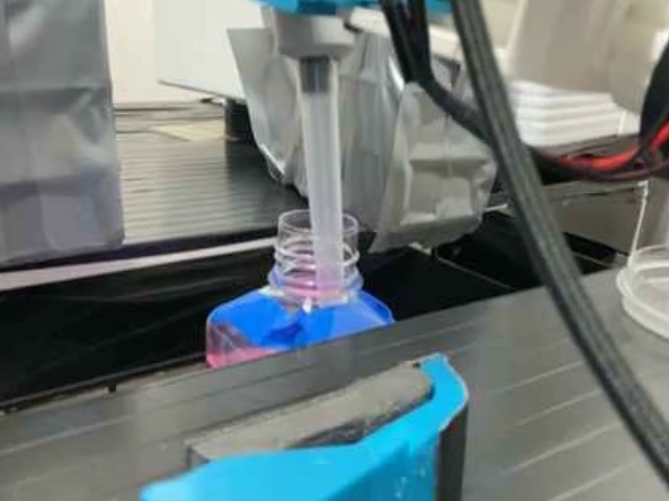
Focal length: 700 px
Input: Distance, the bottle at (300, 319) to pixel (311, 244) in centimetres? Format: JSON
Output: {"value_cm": 3.2}
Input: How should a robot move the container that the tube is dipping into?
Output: Lift the tube clear of the neck first, then grip the container gently and keep it upright, since it's open and could spill.
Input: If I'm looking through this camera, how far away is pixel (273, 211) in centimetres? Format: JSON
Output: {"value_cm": 42.2}
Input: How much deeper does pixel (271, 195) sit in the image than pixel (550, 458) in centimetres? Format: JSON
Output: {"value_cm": 26.3}
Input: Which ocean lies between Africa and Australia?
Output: The Indian Ocean lies between Africa and Australia.
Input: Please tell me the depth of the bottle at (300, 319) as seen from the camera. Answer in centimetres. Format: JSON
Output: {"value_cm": 27.8}
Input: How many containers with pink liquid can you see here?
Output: I can see one container with pink liquid.
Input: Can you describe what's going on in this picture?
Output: It looks like a lab-style workspace where a translucent tube hangs down into the open neck of a clear container with pink liquid and a blue label. Silvery bags stand in the background on a dark, ribbed surface. Dark cables run down the right side, and part of a bright blue gripper is visible in the foreground.
